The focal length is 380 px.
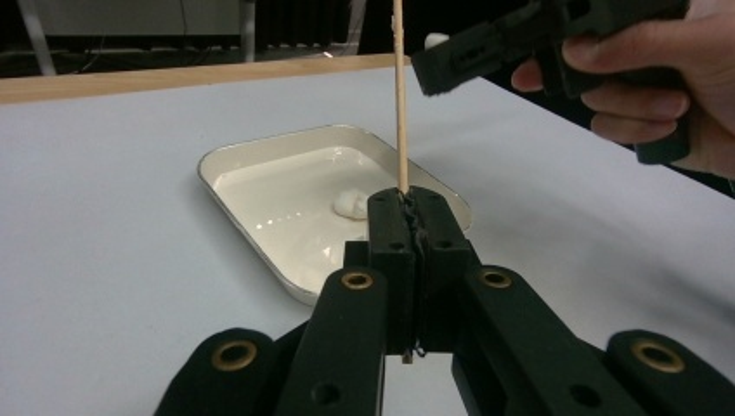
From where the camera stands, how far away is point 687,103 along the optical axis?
0.188m

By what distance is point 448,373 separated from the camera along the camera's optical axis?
7.36 inches

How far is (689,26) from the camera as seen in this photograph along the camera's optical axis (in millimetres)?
161

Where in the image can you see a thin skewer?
[399,96]

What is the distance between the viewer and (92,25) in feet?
4.484

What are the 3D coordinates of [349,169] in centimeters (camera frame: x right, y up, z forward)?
(-1.5, 3.2, 30.9)

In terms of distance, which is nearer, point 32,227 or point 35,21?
point 32,227

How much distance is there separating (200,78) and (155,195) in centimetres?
24.0

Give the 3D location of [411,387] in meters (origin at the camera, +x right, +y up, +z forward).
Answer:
(0.021, -0.085, 0.177)

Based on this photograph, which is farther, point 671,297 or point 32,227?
point 671,297

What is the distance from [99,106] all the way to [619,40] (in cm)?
36.5

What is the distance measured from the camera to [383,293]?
6.8cm

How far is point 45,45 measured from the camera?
1.303 m

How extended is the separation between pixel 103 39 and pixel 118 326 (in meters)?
1.994

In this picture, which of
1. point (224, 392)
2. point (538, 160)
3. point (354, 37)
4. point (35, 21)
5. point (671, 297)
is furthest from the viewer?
point (354, 37)

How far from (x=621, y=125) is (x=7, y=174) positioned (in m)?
0.366

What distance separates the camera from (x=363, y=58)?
60.6cm

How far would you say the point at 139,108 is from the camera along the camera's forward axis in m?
0.321
